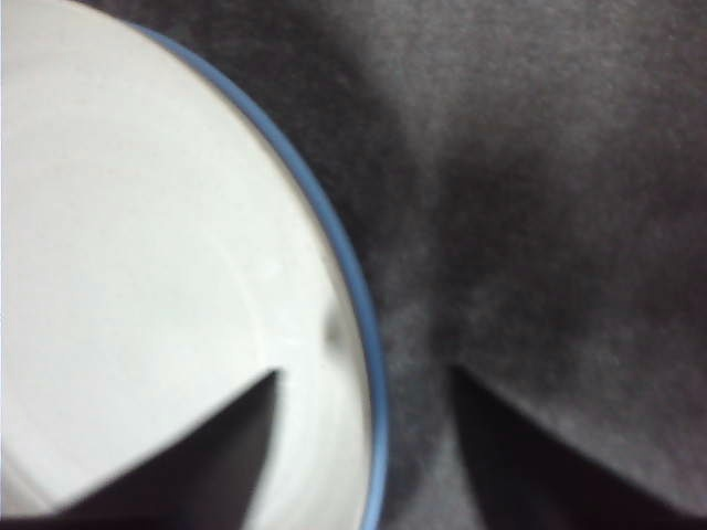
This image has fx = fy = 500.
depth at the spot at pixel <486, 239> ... 11.9 centimeters
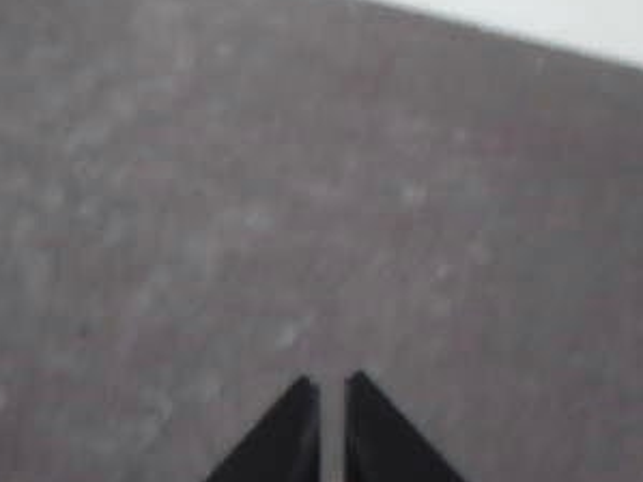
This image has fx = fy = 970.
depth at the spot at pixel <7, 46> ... 53.4 centimeters
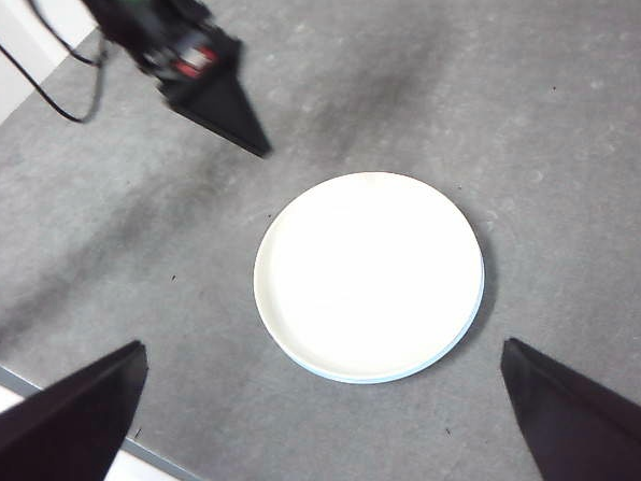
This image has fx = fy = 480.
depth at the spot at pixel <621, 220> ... 42.5 centimeters
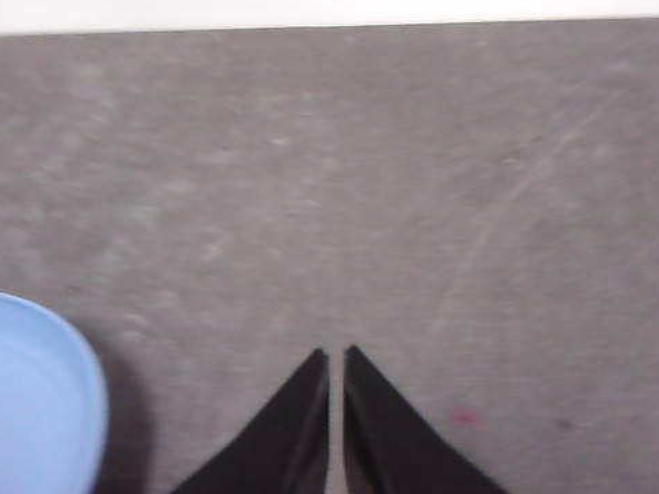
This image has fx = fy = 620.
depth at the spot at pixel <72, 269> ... 34.4 centimeters
